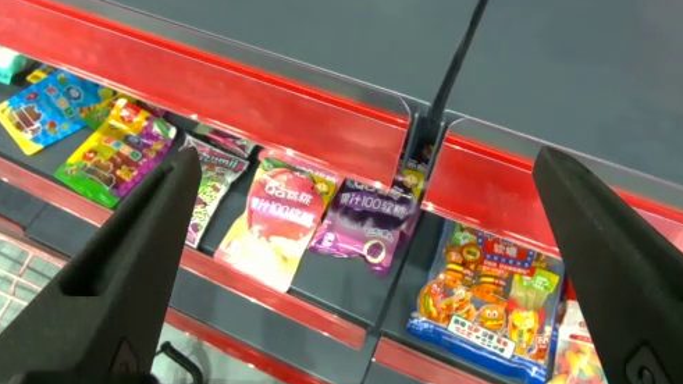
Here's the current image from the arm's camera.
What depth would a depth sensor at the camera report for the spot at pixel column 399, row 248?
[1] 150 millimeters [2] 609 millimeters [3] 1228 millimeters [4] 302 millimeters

[2]

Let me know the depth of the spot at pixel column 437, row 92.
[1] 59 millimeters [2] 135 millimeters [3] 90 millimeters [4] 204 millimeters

[4]

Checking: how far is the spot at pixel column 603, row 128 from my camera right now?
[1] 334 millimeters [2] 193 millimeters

[2]

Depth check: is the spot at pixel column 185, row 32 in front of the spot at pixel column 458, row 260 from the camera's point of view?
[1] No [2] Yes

[2]

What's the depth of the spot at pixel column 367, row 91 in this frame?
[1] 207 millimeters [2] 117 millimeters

[1]

